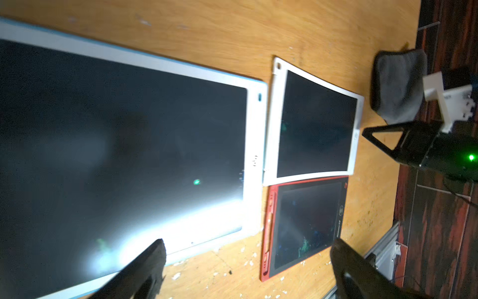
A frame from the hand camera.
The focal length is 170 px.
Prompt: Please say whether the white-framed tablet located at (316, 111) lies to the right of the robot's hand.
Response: Yep

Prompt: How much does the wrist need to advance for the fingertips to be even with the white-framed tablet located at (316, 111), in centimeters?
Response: 21.2 cm

